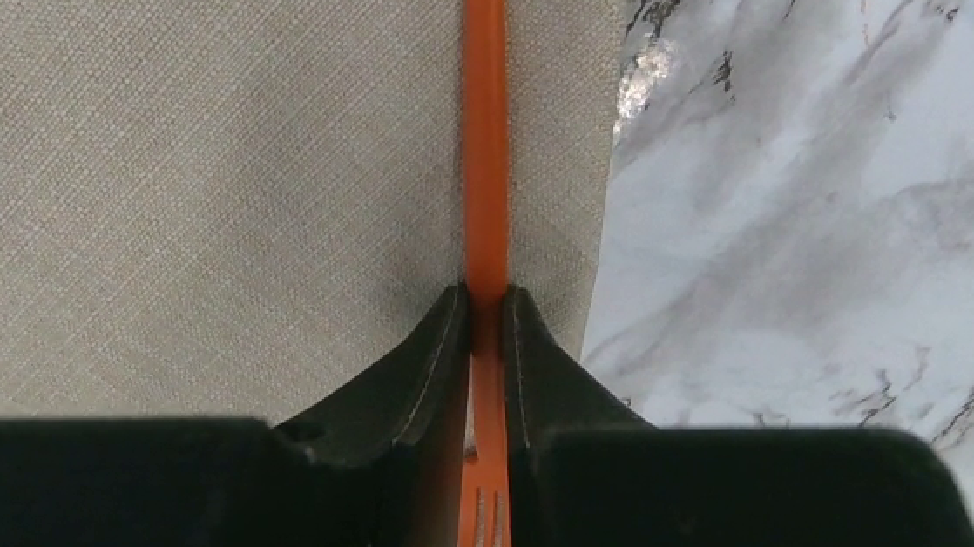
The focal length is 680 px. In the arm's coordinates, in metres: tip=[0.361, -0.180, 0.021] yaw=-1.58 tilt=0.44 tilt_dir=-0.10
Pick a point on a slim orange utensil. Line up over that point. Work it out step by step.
Slim orange utensil: pixel (483, 49)
Where the gripper would land: (487, 301)
Error right in the picture ≈ 0.000 m
Error up in the picture ≈ 0.056 m
Picture right, in the arm's axes = (cos(yaw), sin(yaw)) = (cos(-1.58), sin(-1.58)) = (-0.009, -1.000)
Picture up, in the arm's axes = (-sin(yaw), cos(yaw)) = (1.000, -0.009)
Move = error right × picture right + error up × picture up = 0.000 × (-0.009, -1.000) + 0.056 × (1.000, -0.009) = (0.056, -0.001) m
Goal = tip + move = (0.361, -0.180) + (0.056, -0.001) = (0.417, -0.181) m
Distance to move = √(0.056² + (-0.001)²) = 0.056 m
Already lined up (within 0.02 m)? 0.056 ≥ 0.02, so no
